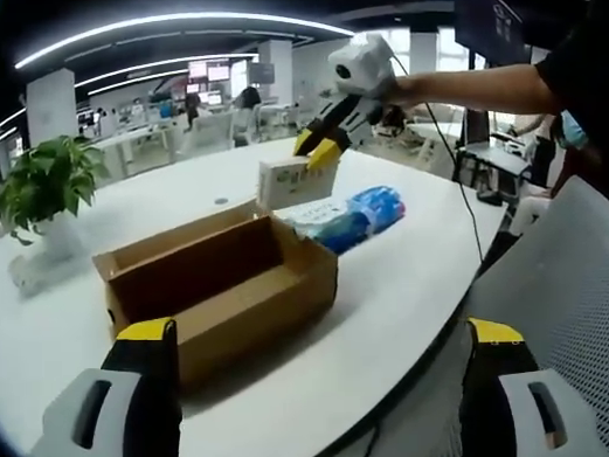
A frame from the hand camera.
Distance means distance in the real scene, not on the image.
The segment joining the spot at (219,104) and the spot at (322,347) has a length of 361 centimeters.
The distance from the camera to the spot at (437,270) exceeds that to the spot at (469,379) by 34 centimeters.
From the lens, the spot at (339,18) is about 395 centimeters away.
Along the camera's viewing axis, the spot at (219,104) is 308 centimeters out.
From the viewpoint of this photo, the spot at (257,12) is 323 centimeters away.
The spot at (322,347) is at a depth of 29 centimeters.
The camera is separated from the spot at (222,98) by 317 centimeters.
